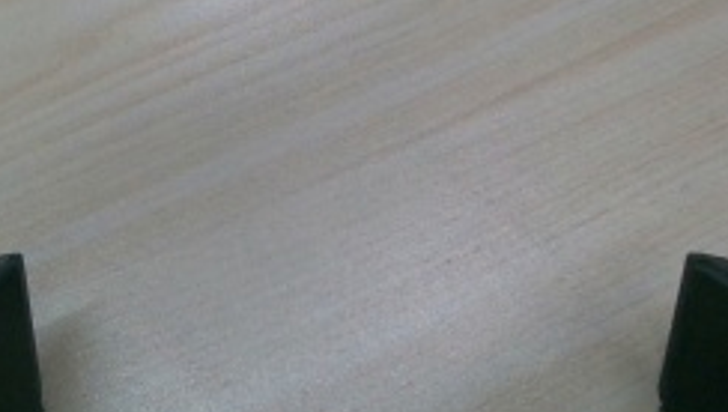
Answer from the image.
the point at (165, 395) or the point at (320, 85) in front = point at (165, 395)
depth to the point at (726, 31) (inches) = 5.7
the point at (320, 288)/the point at (428, 28) closer to camera = point at (320, 288)
farther item, the point at (678, 261) vs the point at (114, 380) = point at (678, 261)
distance the point at (726, 31) to the point at (678, 261) (inches) = 2.3
real distance the point at (320, 288) to the point at (320, 85) (inches) = 1.7
